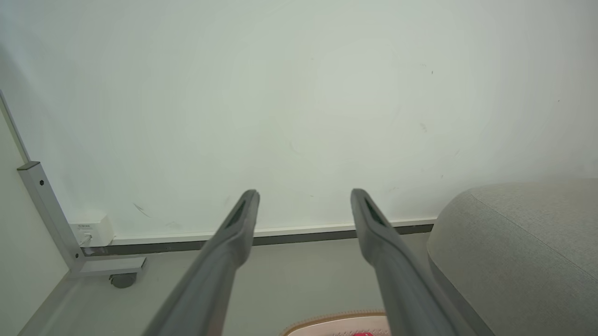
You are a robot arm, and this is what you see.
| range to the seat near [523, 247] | 43 centimeters |
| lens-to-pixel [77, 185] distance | 63 centimeters |
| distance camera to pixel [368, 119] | 69 centimeters |
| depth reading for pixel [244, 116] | 63 centimeters |
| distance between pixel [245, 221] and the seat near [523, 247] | 59 centimeters |
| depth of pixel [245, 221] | 8 centimeters |
